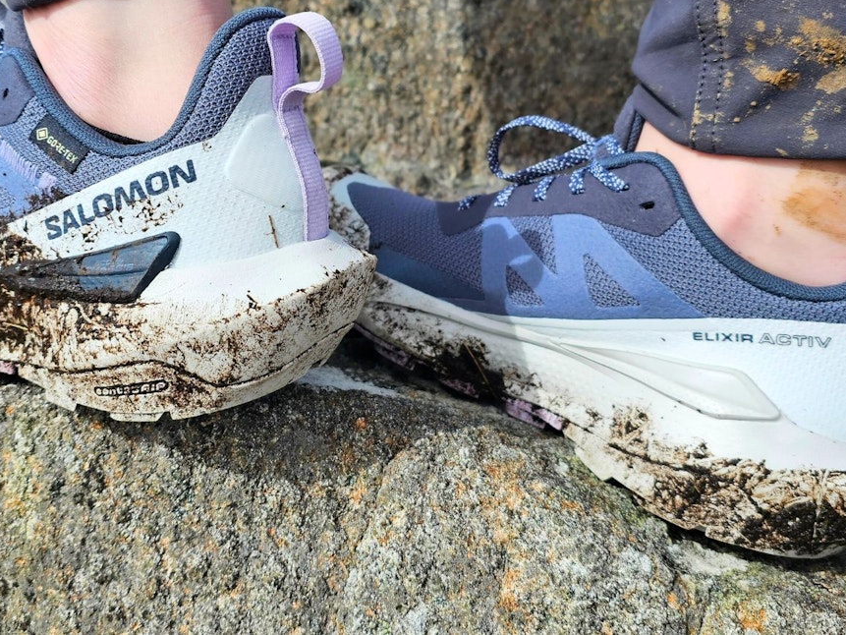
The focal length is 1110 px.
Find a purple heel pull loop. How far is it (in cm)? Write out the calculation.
Pixel: (294, 104)
Edge pixels: (300, 13), (311, 237)
Size in pixels = sqrt((311 - 300)^2 + (237 - 13)^2) = 224 px
Physical size ≈ 9.1 cm
Distance = focal length * physical size / size in pixels = 1110 * 9.1 / 224 = 45.1 cm
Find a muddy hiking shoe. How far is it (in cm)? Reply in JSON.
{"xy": [666, 343], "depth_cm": 48.6}
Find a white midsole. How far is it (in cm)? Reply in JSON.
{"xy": [630, 380], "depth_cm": 49.4}
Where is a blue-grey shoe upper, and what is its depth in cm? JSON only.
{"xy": [615, 256], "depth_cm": 49.7}
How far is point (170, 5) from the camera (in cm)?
45.2
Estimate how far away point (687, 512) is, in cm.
47.3
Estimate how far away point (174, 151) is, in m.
0.446
